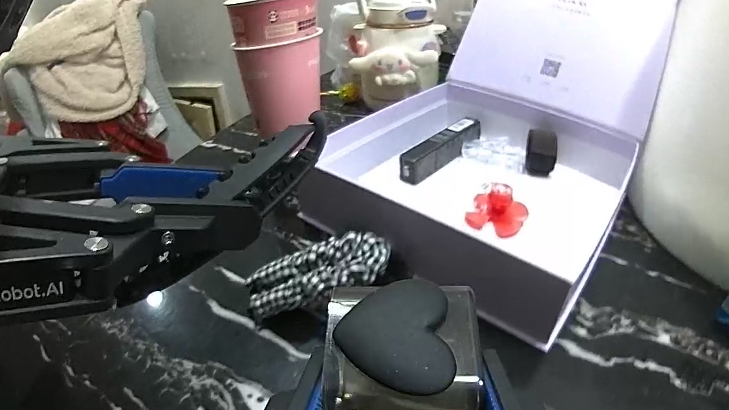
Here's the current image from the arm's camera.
Query: The black heart doesn't move. Which way, right or left, does the box @ (566,37) need to travel in the image to reach it?
Result: left
Query: Does sliding the black heart across to the box @ (566,37) bring it closer to the camera or take it farther from the camera?
Result: farther
Query: To get the box @ (566,37) to the black heart, which way does it have to go in the frame: down or up?
Result: down
Query: Is the black heart more than 1.4 centimeters wide from edge to edge? Write 1 for yes and 0 for no.
Result: 1
